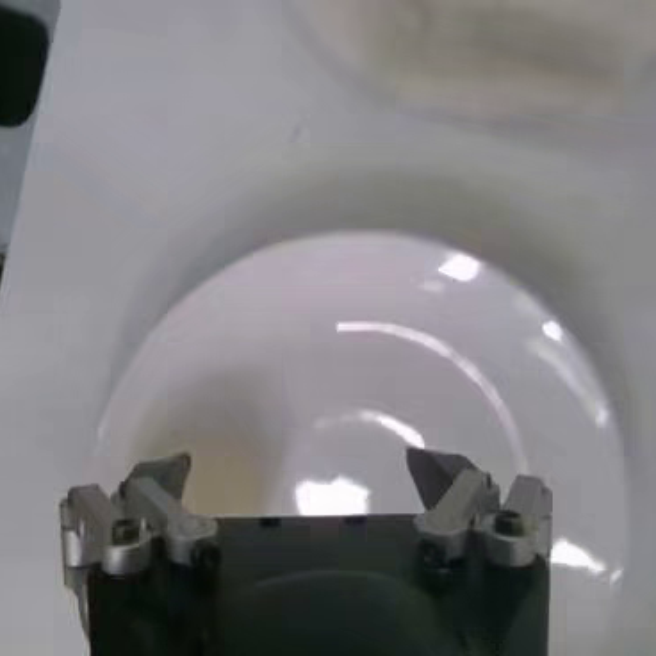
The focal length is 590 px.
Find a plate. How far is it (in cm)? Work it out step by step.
Position in the image: (369, 359)
Edges: (158, 326), (622, 485)
Apparent span = √((622 - 158)² + (485 - 326)²) = 490 px
Physical span ≈ 28.9 cm
Depth = focal length × physical span / apparent span = 590 × 28.9 / 490 = 34.8 cm
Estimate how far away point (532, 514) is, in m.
0.160
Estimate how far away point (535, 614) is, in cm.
13.4
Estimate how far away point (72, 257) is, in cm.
36.4
